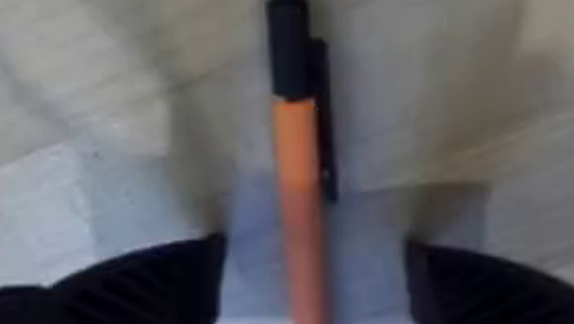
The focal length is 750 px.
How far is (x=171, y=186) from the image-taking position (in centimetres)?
20.1

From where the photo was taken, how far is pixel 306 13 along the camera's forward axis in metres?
0.173

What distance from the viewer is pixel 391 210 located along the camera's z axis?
202 millimetres

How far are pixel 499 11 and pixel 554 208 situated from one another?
58 millimetres

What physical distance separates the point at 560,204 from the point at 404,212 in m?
0.042

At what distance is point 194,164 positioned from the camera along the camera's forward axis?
0.649 feet

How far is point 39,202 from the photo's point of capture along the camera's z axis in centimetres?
20.4

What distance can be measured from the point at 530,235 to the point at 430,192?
0.104ft

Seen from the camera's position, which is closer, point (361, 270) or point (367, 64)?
point (367, 64)

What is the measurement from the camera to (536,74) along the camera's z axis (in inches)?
7.25

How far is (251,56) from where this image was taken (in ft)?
0.605

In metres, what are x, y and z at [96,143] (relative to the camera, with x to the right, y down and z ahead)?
(-0.050, -0.005, 0.196)

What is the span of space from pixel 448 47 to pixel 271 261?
0.077 meters

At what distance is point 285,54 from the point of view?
17.4 centimetres

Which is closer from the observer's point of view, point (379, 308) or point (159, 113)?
point (159, 113)

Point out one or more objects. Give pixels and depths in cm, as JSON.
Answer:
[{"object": "orange pen", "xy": [298, 231], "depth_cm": 19.6}]

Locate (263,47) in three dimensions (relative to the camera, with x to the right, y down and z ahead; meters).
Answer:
(-0.006, -0.028, 0.183)

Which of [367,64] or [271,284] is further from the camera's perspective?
[271,284]
